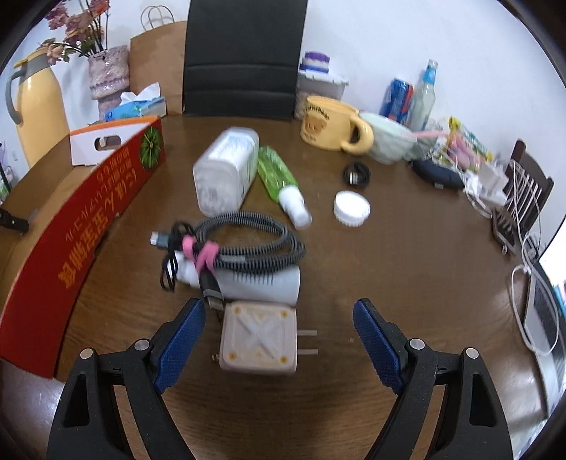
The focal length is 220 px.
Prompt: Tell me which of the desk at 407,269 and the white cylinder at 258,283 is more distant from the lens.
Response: the desk

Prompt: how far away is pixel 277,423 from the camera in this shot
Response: 10.0 cm

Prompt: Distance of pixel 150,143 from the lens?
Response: 21.9 cm

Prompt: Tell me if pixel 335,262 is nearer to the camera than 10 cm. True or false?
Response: false

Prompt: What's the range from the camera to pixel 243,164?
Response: 18.3 cm

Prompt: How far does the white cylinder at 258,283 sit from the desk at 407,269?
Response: 15.3 cm

